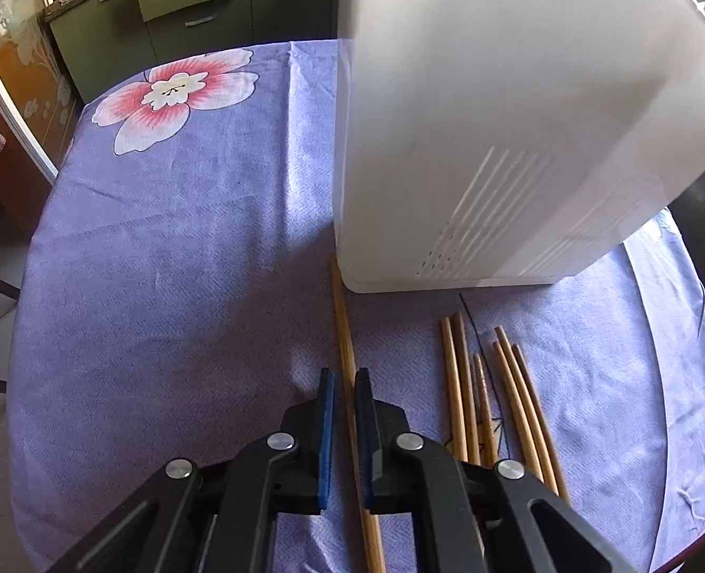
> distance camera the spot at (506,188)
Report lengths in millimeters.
80 mm
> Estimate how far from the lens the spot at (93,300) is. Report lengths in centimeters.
13.4 cm
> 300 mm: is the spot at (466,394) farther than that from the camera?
nope
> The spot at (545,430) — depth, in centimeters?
12.7 cm
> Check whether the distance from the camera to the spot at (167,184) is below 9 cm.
nope
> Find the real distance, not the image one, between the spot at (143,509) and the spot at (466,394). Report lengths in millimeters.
128 mm
